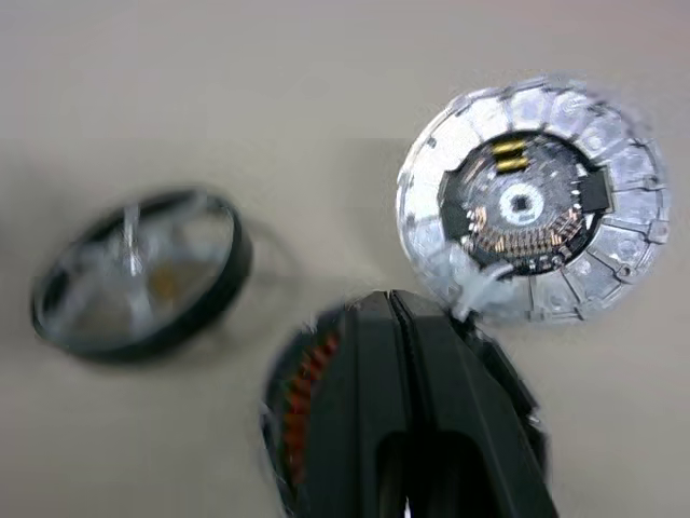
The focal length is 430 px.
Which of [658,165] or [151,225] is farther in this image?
[151,225]

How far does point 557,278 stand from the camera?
14.9 centimetres

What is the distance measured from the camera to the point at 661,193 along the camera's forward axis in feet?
0.456

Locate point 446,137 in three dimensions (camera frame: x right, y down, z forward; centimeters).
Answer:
(4.2, -4.7, 16.2)

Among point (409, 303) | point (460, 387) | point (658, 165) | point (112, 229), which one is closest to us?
point (460, 387)

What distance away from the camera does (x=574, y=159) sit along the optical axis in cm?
15.0

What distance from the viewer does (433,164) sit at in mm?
164

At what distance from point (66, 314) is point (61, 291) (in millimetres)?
10

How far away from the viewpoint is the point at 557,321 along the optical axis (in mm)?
148

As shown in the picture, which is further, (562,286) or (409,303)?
(562,286)

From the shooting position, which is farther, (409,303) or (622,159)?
(622,159)

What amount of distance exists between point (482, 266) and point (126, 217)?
0.147 meters

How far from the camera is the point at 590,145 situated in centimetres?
14.6

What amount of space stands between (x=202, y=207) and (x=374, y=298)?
11.7 cm

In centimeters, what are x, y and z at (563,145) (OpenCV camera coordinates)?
(8.2, -4.1, 15.1)

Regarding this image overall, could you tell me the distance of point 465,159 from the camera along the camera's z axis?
0.531ft

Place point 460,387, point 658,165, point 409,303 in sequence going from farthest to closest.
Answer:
point 658,165 > point 409,303 > point 460,387

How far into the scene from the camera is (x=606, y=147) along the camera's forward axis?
0.145 meters

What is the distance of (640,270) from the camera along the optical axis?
14.1 centimetres

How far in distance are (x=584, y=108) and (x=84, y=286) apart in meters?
0.202

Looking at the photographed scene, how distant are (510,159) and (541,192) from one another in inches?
0.67

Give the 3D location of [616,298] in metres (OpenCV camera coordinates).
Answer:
(0.096, 0.014, 0.143)

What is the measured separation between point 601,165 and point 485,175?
0.039m
